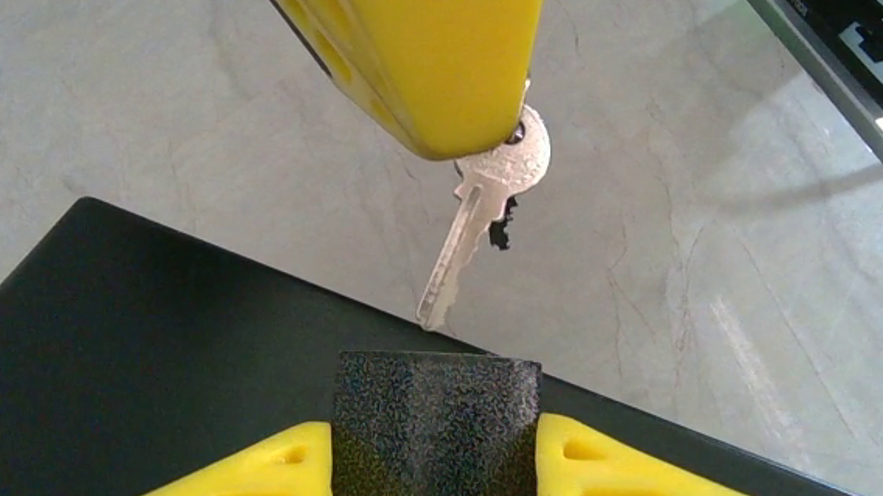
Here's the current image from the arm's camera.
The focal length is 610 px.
Compared with the fingertips, the smaller key sits off to the side by 1.0 centimetres to the right.
The smaller key lies ahead of the gripper tips, along the gripper axis, by 2.3 centimetres.
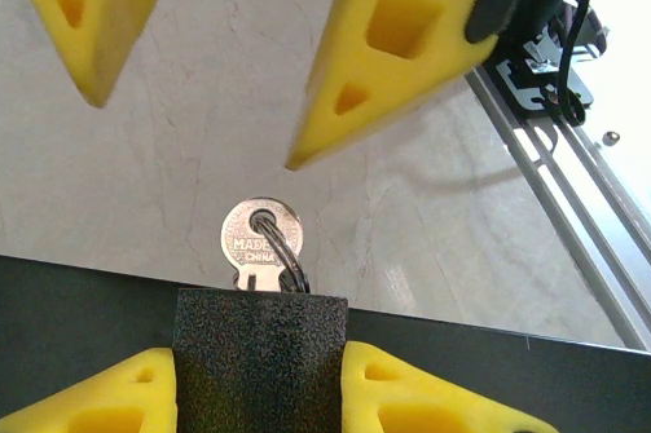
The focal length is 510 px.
The key lies ahead of the gripper tips, along the gripper axis, by 1.7 centimetres.
